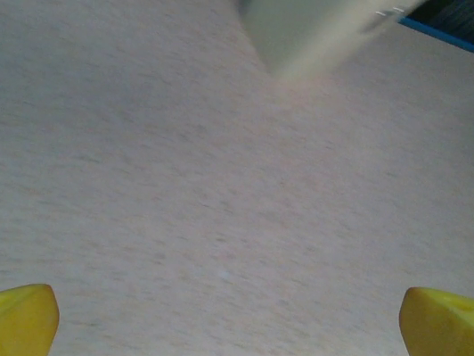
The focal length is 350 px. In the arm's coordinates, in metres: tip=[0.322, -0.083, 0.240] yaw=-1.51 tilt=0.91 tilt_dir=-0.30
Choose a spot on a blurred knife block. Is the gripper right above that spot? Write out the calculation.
Blurred knife block: pixel (330, 9)
Going straight down, the gripper lands at: (116, 305)
Gap right in the image ≈ 0.151 m
Gap up in the image ≈ 0.266 m
Image right, in the arm's axes = (cos(yaw), sin(yaw)) = (cos(-1.51), sin(-1.51)) = (0.061, -0.998)
Image up, in the arm's axes = (-sin(yaw), cos(yaw)) = (0.998, 0.061)
Move = gap right × image right + gap up × image up = 0.151 × (0.061, -0.998) + 0.266 × (0.998, 0.061) = (0.275, -0.134) m
Goal = tip + move = (0.322, -0.083) + (0.275, -0.134) = (0.597, -0.217) m
Distance to move = √(0.275² + (-0.134)²) = 0.306 m
Lined up (within 0.02 m)? 0.306 ≥ 0.02, so no
